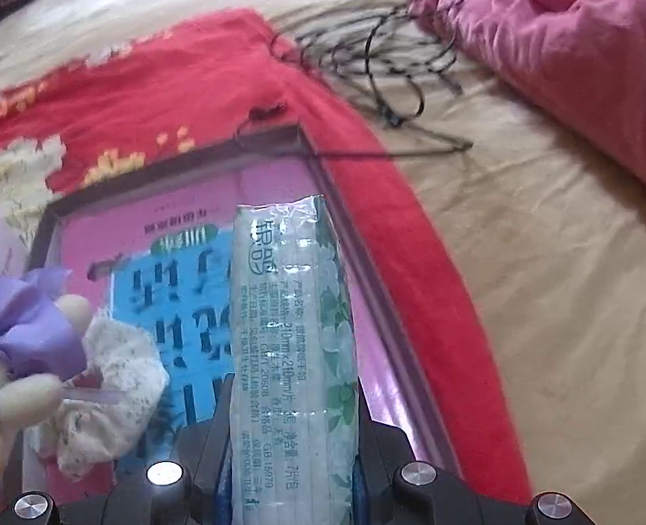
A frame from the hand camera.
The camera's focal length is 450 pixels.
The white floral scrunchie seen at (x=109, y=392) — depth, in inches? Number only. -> 8.3
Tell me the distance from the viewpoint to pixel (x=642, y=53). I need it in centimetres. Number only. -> 23.8
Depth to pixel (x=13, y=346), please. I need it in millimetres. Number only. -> 130
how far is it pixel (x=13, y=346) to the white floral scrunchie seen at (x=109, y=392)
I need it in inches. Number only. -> 3.5
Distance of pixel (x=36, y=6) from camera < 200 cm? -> Yes
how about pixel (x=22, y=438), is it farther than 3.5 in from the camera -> Yes
